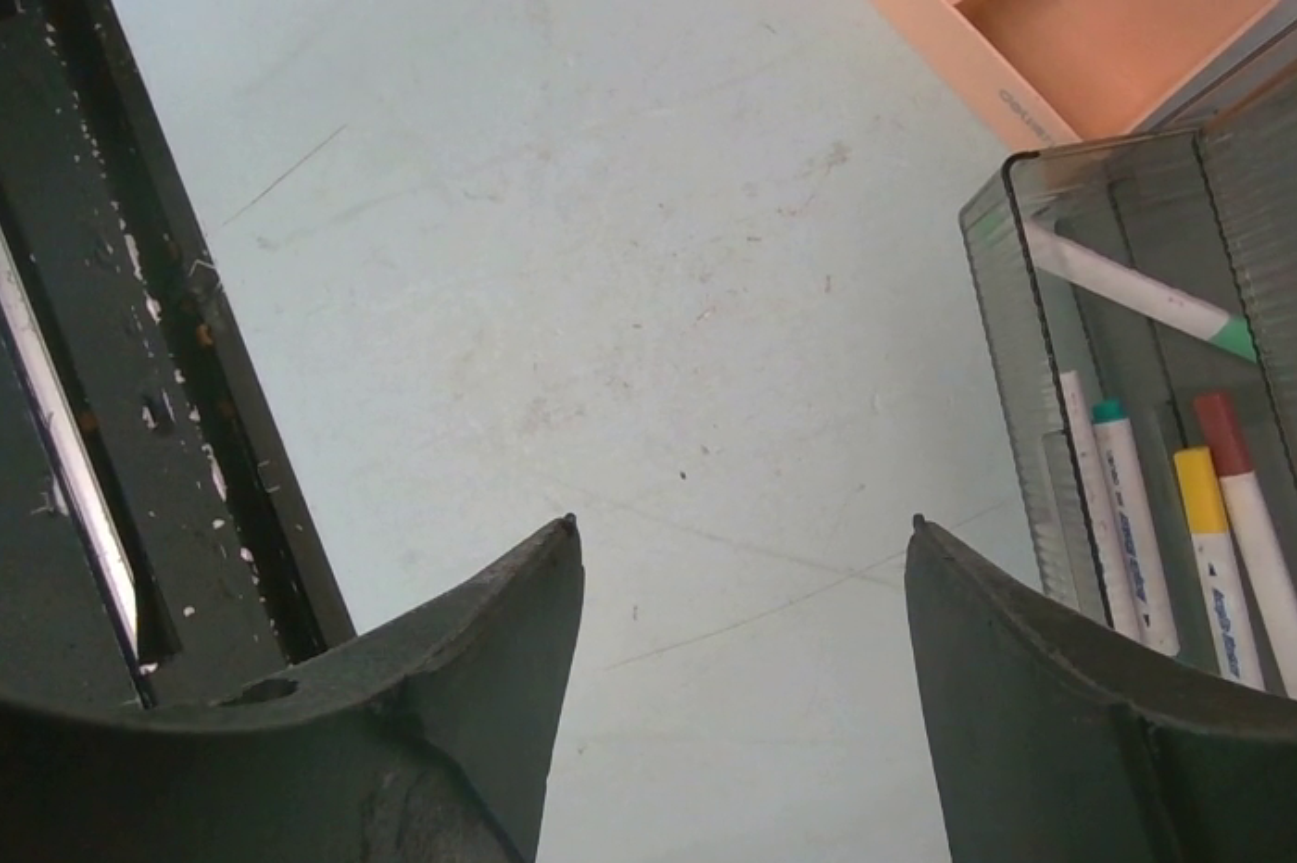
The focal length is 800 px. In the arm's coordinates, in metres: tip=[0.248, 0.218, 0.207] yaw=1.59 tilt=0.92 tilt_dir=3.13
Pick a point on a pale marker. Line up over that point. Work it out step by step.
Pale marker: at (1194, 463)
Spot straight below the gripper: (728, 498)
Gap right in the image ~ 0.164 m
Gap up in the image ~ 0.014 m
Image right, in the arm's axes = (cos(yaw), sin(yaw)) = (cos(1.59), sin(1.59)) = (-0.019, 1.000)
Image up, in the arm's axes = (-sin(yaw), cos(yaw)) = (-1.000, -0.019)
Move = gap right * image right + gap up * image up = 0.164 * (-0.019, 1.000) + 0.014 * (-1.000, -0.019) = (-0.017, 0.164) m
New position = tip + move = (0.248, 0.218) + (-0.017, 0.164) = (0.231, 0.382) m
Distance to move = sqrt((-0.017)**2 + 0.164**2) = 0.165 m
Lined up to begin with (within 0.02 m)? 0.165 >= 0.02, so no
